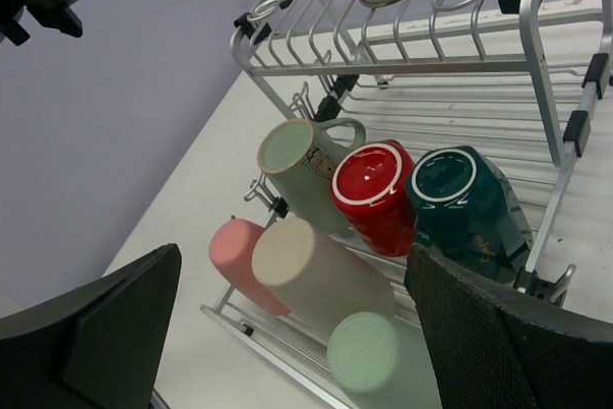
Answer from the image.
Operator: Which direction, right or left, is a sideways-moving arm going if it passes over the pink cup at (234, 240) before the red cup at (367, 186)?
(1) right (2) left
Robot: (1)
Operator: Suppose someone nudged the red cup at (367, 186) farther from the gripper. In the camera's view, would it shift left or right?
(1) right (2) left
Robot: (1)
